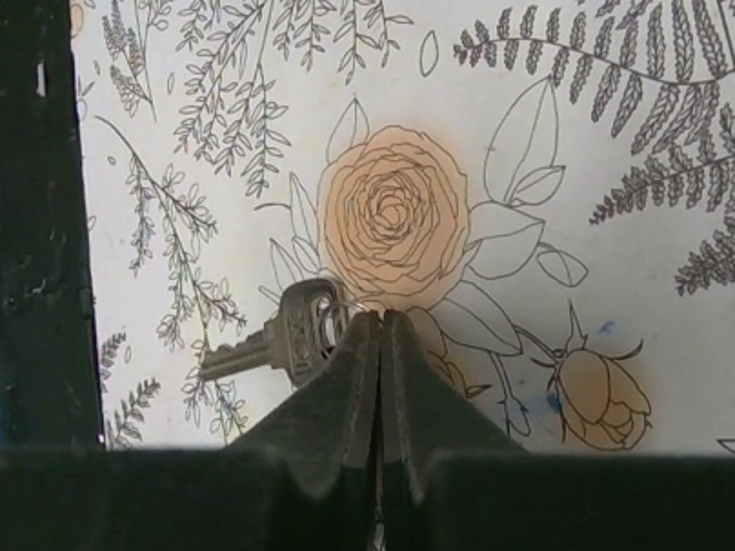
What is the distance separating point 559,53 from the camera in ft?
0.43

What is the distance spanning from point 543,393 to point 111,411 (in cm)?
13.9

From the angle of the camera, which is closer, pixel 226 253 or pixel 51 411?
pixel 226 253

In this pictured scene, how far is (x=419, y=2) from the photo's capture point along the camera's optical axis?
14.9 centimetres

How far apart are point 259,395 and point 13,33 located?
0.551 feet

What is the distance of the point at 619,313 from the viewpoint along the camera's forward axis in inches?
5.00

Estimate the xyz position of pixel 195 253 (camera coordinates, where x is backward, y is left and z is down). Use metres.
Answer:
(-0.194, 0.046, -0.006)

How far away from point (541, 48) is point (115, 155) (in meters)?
0.14

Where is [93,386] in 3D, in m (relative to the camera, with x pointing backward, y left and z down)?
(-0.227, 0.085, 0.034)

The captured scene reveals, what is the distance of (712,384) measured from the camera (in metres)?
0.12

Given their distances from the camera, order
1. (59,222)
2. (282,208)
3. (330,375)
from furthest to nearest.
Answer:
(59,222) > (282,208) > (330,375)

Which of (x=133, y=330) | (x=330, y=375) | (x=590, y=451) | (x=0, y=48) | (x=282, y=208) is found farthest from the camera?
(x=0, y=48)

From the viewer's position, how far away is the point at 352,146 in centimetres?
16.2

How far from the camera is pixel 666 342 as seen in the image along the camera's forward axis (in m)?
0.12

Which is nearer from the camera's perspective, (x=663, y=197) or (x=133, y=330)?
(x=663, y=197)

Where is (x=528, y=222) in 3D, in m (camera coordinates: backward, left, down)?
(-0.137, -0.031, -0.010)

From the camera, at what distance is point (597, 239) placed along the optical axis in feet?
0.42

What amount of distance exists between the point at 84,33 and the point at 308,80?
0.10 metres

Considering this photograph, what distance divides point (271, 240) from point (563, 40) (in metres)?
0.08

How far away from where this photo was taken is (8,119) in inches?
10.04

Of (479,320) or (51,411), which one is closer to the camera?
(479,320)

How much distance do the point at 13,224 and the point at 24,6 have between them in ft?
0.25

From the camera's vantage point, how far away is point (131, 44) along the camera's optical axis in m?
0.21
